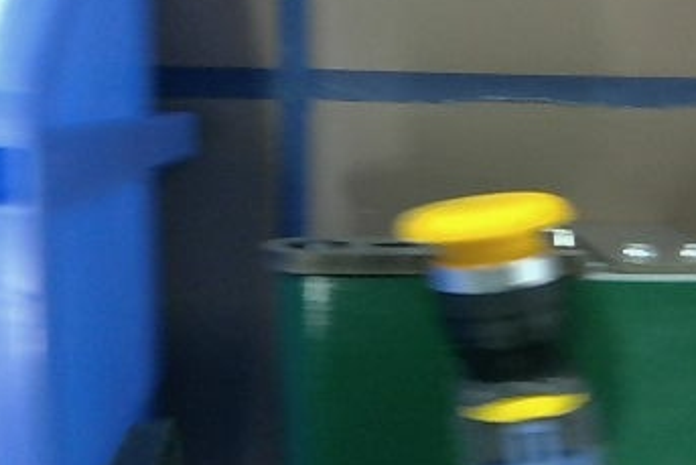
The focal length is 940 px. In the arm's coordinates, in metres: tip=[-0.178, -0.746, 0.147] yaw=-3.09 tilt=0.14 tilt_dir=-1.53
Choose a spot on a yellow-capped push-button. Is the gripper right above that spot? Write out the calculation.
Yellow-capped push-button: at (483, 230)
Spot straight below the gripper: (439, 339)
Error right in the image ≈ 0.011 m
Error up in the image ≈ 0.027 m
Image right, in the arm's axes = (cos(yaw), sin(yaw)) = (cos(-3.09), sin(-3.09)) = (-0.999, -0.052)
Image up, in the arm's axes = (-sin(yaw), cos(yaw)) = (0.052, -0.999)
Move = error right * image right + error up * image up = 0.011 * (-0.999, -0.052) + 0.027 * (0.052, -0.999) = (-0.010, -0.028) m
Target = tip + move = (-0.178, -0.746) + (-0.010, -0.028) = (-0.188, -0.774) m
Distance to move = sqrt((-0.010)^2 + (-0.028)^2) = 0.030 m
Lined up (within 0.02 m)? 0.030 >= 0.02, so no
